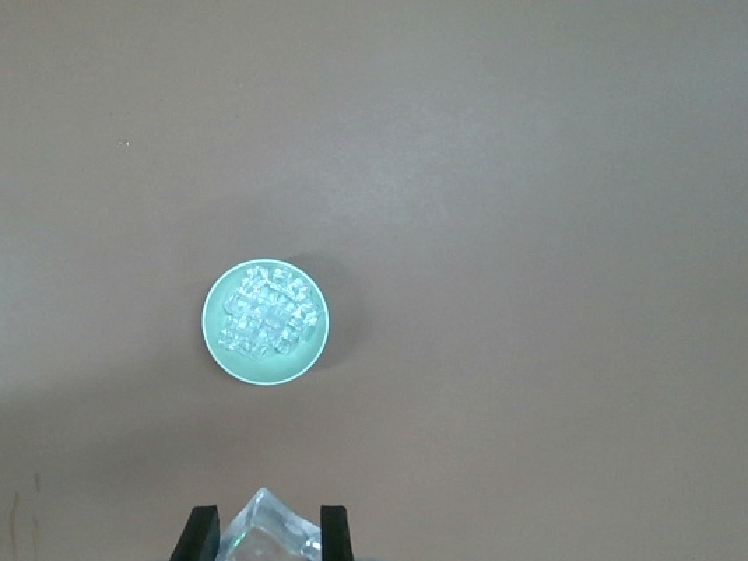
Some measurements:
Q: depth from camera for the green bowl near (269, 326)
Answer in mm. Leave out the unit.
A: 602
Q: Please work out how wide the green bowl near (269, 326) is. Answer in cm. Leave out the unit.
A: 13.6
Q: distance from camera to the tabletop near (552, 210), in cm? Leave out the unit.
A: 59.4
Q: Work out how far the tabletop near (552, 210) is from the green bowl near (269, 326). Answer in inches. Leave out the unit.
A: 13.3
